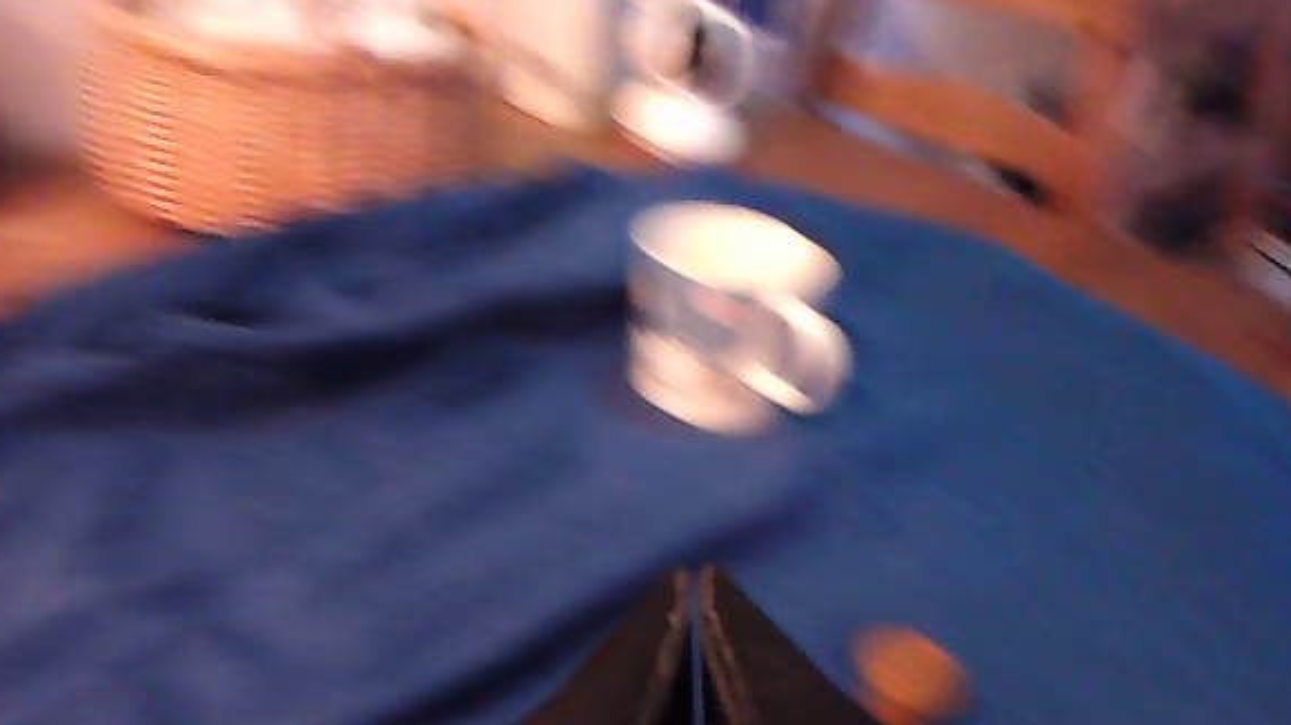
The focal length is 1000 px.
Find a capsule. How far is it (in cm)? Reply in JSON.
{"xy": [907, 679], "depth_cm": 32.5}
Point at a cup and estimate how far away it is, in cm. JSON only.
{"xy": [728, 314], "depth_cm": 44.9}
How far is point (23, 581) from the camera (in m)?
0.34
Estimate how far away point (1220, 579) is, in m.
0.41
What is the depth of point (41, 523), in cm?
36.4
